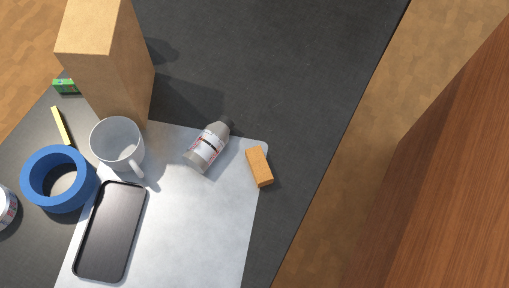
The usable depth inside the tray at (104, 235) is 0.8 centimeters.
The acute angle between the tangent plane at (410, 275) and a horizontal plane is 90°.
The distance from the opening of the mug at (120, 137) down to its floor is 6.5 centimeters.
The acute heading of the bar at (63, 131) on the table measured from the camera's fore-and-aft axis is 32°.
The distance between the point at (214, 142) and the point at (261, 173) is 9.6 centimeters.
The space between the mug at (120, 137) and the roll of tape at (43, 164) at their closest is 1.8 centimeters.
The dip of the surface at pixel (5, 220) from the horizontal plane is 89°.
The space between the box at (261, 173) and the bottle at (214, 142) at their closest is 3.4 centimeters.
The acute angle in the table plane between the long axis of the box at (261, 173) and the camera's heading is 24°.
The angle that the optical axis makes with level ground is 67°.
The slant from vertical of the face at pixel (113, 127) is 5°.
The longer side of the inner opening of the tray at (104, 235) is 15.9 centimeters.
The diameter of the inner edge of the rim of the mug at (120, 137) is 8.0 centimeters.
